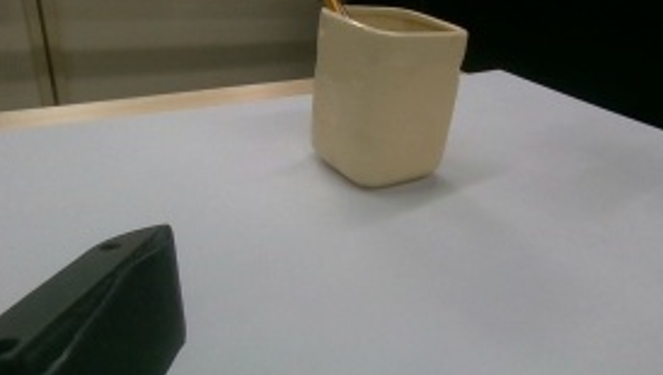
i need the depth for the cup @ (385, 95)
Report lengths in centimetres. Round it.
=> 33 cm
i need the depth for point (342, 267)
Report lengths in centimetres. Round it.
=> 29 cm
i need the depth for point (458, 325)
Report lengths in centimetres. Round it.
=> 25 cm
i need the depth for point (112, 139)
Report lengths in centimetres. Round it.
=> 41 cm
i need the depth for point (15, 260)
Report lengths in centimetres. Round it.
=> 28 cm
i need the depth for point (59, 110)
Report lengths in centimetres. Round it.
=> 50 cm
